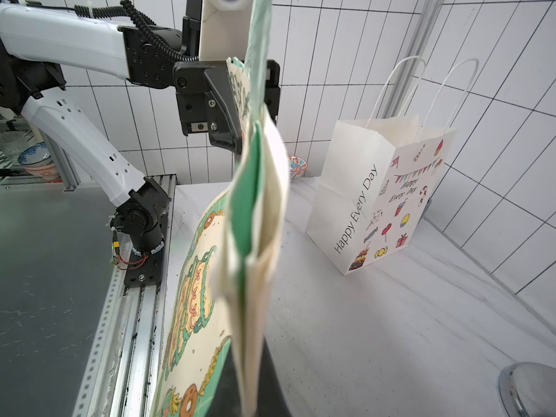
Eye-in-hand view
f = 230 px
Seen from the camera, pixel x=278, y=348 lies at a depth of 15.2 inches.
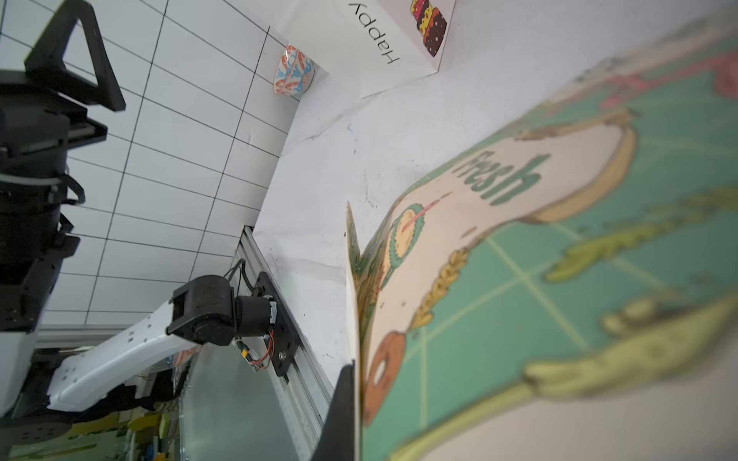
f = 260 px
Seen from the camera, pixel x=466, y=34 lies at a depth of 10.7 inches.
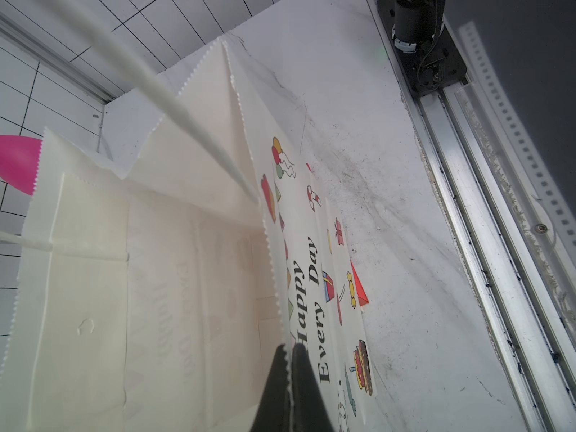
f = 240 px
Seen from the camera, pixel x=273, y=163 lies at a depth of 5.0 inches.
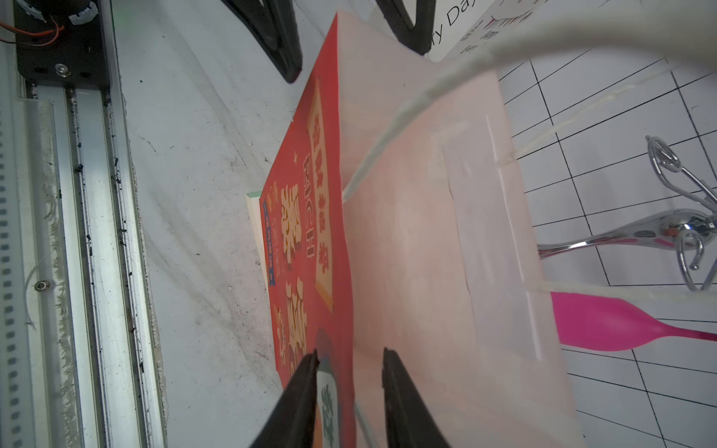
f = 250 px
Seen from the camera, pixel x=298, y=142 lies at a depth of 5.7 inches.
